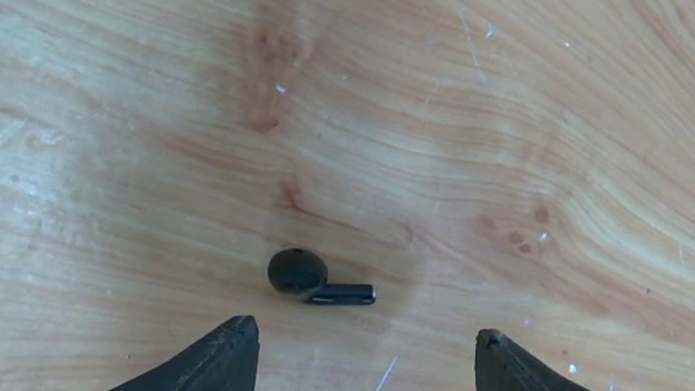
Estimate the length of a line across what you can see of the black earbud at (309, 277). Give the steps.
True size: about 3.2 cm
Opposite edges: (269, 262), (373, 301)
Apparent size = sqrt((373 - 269)^2 + (301 - 262)^2) = 111 px
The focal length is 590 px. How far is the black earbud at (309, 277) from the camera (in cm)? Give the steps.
Distance from the camera = focal length * true size / apparent size = 590 * 3.2 / 111 = 17.0 cm
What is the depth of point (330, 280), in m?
0.17
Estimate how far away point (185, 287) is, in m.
0.15
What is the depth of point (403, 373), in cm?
18.2
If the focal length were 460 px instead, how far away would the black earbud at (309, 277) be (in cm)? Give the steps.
Distance from the camera = focal length * true size / apparent size = 460 * 3.2 / 111 = 13.3 cm
